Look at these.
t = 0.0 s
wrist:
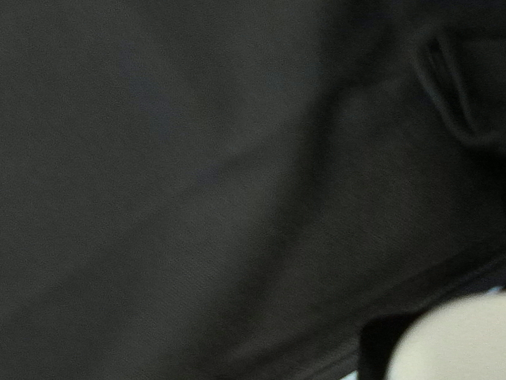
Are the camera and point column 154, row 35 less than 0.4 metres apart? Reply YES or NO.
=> YES.
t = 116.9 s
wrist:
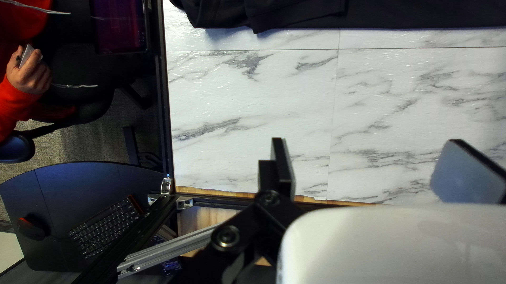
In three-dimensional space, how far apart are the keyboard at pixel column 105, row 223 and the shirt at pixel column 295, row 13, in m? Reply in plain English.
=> I'd say 0.803 metres.
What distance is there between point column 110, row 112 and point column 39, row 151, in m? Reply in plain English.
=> The distance is about 0.564 metres.
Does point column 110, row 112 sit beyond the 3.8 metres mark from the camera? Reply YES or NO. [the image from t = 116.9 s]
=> NO.
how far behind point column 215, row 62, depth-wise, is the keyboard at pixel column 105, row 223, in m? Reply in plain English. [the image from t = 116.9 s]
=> Roughly 0.359 metres farther from the camera.
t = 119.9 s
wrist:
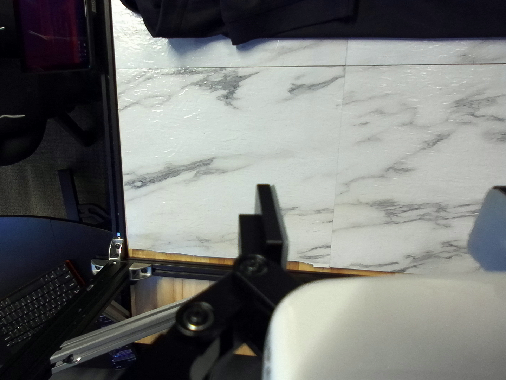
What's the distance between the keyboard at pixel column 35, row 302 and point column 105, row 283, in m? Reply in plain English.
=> Looks like 0.465 metres.
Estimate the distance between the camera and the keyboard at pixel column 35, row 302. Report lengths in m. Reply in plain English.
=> That's 0.821 metres.
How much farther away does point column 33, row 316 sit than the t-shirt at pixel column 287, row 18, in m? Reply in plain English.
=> Point column 33, row 316 is farther by 0.378 metres.
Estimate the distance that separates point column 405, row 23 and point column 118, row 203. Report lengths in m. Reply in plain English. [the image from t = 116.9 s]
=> About 0.836 metres apart.
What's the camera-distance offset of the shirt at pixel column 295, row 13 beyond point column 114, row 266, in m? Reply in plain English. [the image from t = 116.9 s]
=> It's 0.076 metres deeper.
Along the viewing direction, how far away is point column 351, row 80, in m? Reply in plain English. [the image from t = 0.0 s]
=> Roughly 0.214 metres.
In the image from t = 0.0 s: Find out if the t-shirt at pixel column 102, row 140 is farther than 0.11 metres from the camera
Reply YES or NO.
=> YES.
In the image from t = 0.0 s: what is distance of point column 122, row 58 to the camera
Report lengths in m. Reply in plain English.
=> Looks like 0.200 metres.
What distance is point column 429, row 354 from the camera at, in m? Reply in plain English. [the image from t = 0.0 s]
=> I'd estimate 0.074 metres.
